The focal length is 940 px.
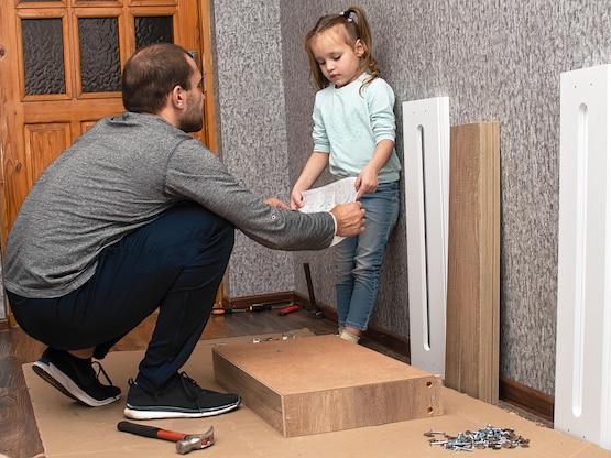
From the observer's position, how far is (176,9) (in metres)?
4.06

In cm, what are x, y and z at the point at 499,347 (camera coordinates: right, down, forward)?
(49, 30, 240)

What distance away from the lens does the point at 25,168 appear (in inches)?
155

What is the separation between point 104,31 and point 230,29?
1.75ft

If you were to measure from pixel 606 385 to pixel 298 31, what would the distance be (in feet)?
7.67

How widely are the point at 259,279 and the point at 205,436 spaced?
215 centimetres

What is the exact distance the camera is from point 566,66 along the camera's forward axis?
2.05 metres

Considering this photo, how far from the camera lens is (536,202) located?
2.20 m

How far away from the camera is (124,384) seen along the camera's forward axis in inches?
106

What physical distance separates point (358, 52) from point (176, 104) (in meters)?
0.85

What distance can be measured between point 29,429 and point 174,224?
60cm

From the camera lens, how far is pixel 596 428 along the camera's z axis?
1.91 metres

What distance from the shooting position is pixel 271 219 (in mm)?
2246

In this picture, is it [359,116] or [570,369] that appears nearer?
[570,369]

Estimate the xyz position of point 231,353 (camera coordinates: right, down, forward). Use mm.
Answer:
(-200, 339, 2553)

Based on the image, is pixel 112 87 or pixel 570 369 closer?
pixel 570 369

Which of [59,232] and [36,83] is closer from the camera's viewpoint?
[59,232]

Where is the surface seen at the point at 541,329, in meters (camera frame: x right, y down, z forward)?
(0.55, 0.24, 2.21)

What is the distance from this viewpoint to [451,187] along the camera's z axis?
2463 millimetres

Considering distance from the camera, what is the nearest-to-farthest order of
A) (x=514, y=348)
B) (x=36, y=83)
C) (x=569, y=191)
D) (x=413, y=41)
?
1. (x=569, y=191)
2. (x=514, y=348)
3. (x=413, y=41)
4. (x=36, y=83)

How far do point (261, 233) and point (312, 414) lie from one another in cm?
45

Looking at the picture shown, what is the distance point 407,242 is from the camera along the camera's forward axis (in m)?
2.79

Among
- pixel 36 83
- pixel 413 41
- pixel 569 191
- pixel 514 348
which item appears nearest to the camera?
pixel 569 191
